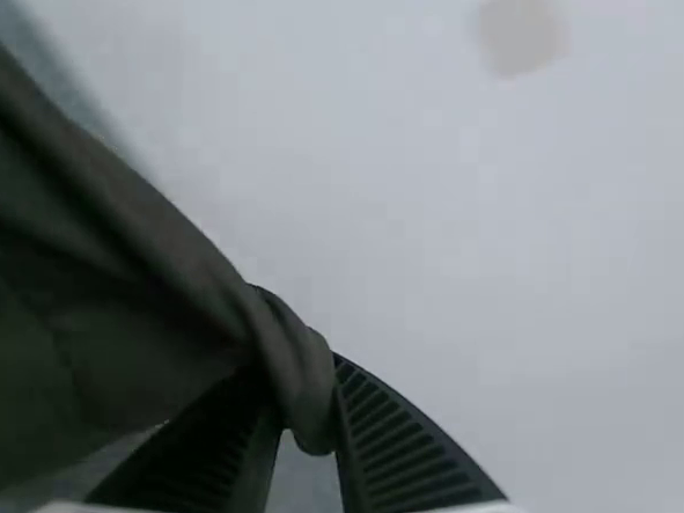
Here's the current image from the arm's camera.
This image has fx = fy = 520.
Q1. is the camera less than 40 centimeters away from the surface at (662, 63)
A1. yes

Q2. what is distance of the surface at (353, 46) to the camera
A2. I'd say 25.3 centimeters.

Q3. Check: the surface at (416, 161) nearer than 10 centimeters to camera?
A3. no

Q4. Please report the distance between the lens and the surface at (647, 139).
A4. Approximately 25.4 centimeters.

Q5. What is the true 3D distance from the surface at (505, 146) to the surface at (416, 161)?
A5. Looks like 4.4 centimeters.

